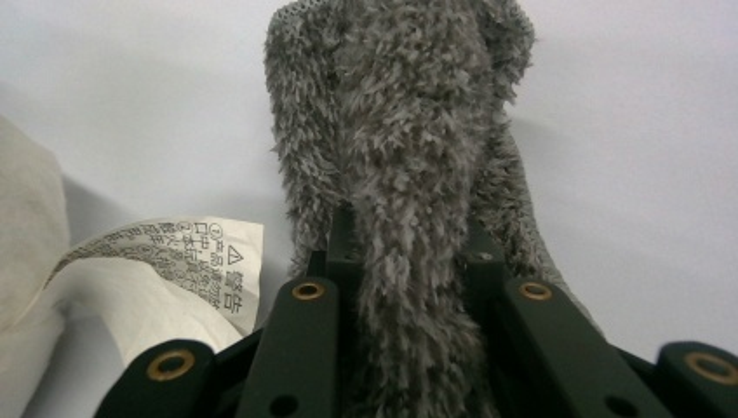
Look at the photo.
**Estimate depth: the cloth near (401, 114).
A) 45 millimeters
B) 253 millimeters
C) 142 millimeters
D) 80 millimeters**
D

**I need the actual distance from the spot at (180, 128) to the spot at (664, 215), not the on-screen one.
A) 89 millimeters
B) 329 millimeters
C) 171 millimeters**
C

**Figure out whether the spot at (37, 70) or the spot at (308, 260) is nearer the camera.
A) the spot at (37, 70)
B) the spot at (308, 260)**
B

